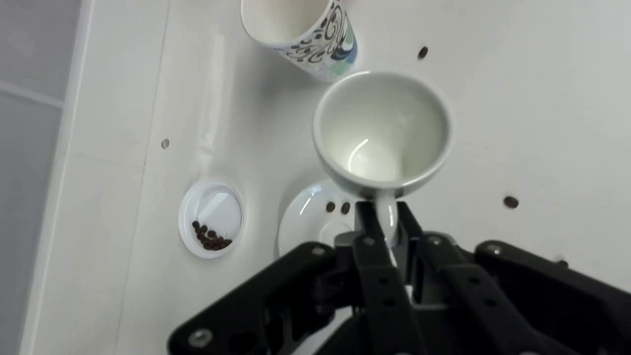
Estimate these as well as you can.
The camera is 35.7 centimeters above the work surface.
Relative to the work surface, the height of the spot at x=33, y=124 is 12.7 centimeters.
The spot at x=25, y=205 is 11.8 centimeters above the work surface.
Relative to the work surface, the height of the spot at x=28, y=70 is 13.8 centimeters.
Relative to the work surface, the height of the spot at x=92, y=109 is 7.4 centimeters.
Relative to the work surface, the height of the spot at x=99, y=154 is 5.9 centimeters.
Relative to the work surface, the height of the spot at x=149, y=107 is 0.0 centimeters.
